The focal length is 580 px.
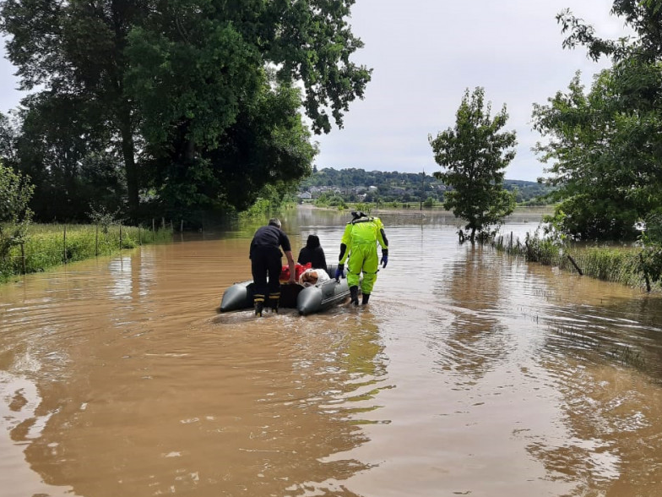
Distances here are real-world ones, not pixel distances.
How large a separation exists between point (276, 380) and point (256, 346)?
1.45m

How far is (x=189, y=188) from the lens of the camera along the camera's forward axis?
3200cm

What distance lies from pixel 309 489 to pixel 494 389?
9.54 ft

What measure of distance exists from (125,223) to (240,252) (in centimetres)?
1352

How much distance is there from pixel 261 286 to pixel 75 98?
2899cm

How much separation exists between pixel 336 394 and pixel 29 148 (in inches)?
1315

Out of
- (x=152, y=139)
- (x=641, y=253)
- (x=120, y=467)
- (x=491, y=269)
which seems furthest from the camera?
(x=152, y=139)

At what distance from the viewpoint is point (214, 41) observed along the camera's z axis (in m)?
26.6

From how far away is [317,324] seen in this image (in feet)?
29.7

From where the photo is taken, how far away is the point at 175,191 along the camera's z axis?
3202 centimetres

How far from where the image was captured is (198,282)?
1391 cm

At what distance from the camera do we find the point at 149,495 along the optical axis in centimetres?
367

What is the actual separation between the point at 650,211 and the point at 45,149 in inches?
1269

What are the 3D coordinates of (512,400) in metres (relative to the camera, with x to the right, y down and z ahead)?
(1.81, 1.51, 5.69)

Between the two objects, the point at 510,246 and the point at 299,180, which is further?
the point at 299,180

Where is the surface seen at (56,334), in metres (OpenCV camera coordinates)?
(-3.86, 1.21, 8.16)

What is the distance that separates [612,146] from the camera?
1216cm

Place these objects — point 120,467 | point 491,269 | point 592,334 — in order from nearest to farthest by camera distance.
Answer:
point 120,467 < point 592,334 < point 491,269

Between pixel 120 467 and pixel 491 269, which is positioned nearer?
pixel 120 467

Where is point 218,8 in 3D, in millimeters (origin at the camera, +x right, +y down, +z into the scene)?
(-5322, -11285, 28163)

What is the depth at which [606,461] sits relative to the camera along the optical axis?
431 cm

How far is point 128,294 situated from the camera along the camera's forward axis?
11.9 m

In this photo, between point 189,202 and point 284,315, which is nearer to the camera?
point 284,315
